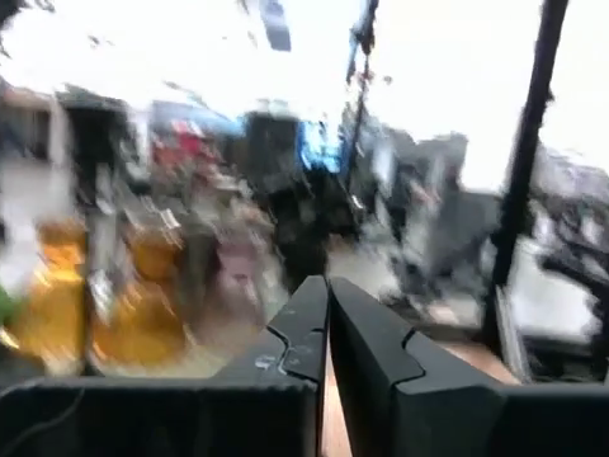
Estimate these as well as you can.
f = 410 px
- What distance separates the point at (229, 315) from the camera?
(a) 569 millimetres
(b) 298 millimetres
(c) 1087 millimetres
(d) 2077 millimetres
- b
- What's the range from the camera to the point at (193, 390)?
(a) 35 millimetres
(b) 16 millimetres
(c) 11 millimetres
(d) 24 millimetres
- a
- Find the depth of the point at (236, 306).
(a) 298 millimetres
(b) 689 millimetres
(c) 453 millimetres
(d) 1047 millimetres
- a
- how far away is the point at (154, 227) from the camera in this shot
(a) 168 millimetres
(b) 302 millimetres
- b
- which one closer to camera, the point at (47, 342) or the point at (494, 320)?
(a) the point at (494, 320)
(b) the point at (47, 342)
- b
